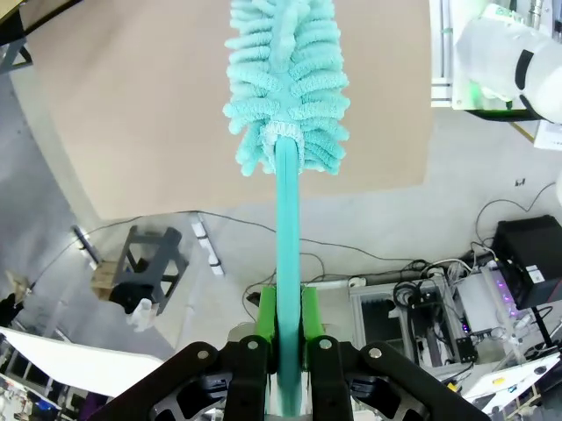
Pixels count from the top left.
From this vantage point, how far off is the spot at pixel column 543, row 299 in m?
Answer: 1.28
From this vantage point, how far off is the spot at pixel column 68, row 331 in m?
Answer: 2.88
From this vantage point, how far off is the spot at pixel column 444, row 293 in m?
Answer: 1.65
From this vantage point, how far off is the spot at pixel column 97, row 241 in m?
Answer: 1.92
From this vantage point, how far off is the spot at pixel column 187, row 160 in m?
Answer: 0.48
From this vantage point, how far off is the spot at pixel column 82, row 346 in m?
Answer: 1.02
